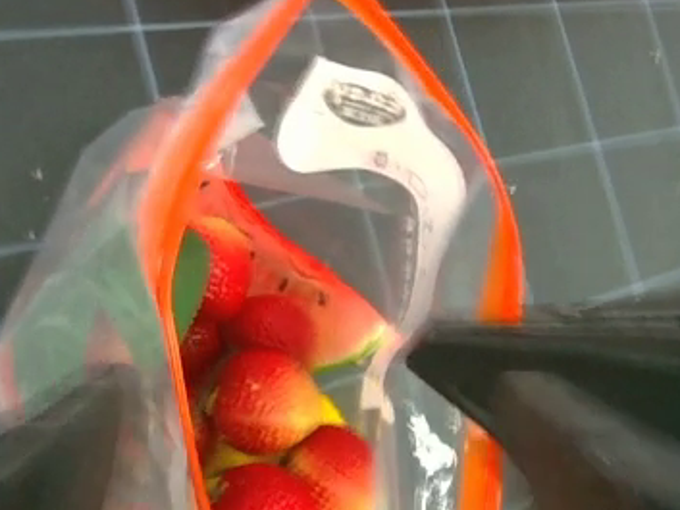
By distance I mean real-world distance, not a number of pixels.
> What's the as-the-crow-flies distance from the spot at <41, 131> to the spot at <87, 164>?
27 millimeters.
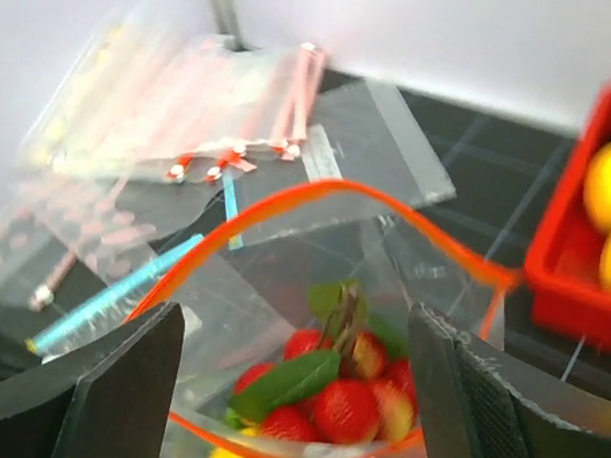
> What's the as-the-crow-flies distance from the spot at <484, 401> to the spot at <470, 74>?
666 millimeters.
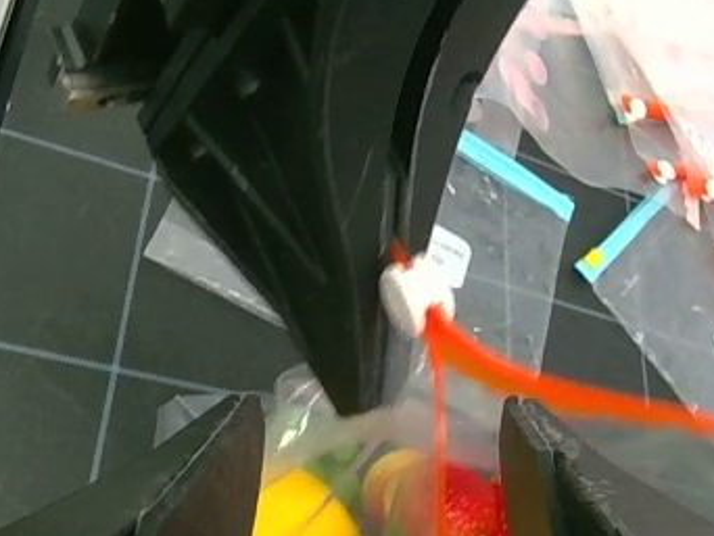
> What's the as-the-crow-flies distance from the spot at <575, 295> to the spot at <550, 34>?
213 millimeters.
